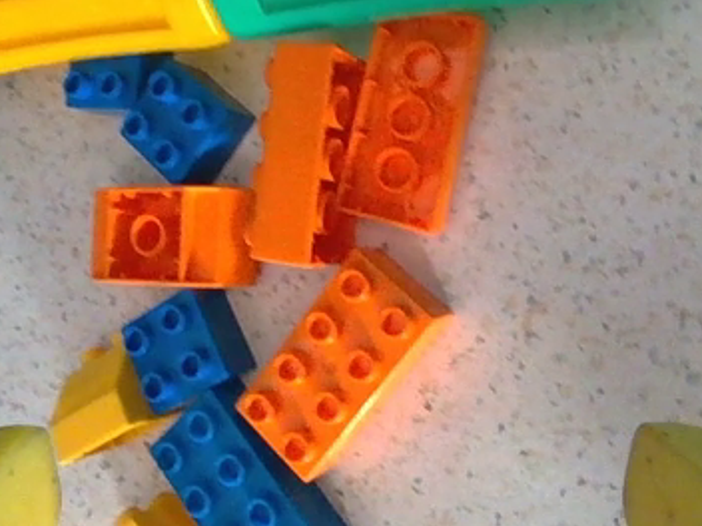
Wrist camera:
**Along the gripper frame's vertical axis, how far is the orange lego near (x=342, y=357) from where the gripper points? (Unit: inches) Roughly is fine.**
3in down.

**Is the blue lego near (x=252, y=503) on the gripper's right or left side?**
Left.

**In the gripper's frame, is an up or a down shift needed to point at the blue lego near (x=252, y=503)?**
Down.

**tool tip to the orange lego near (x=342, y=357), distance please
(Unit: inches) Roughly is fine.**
5in.

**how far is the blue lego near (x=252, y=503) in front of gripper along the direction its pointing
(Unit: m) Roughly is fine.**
0.09m.

